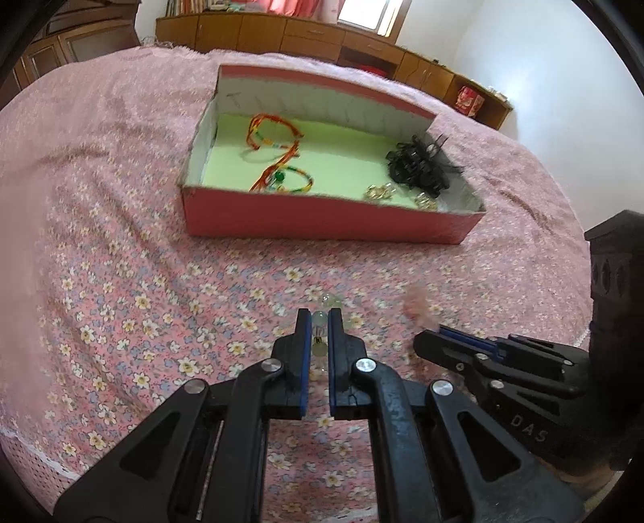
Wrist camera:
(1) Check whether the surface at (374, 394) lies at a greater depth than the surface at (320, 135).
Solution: no
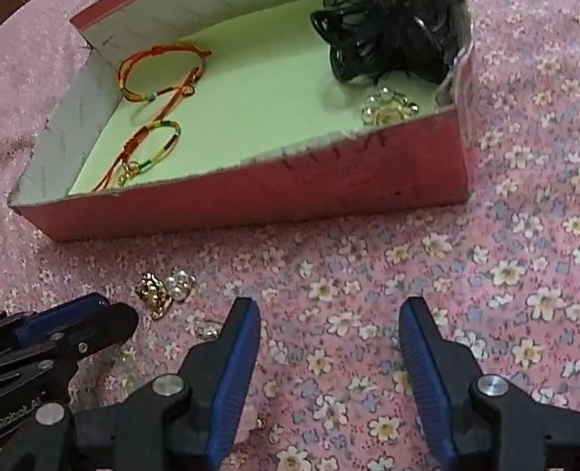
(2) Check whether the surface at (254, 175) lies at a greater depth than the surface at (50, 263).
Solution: no
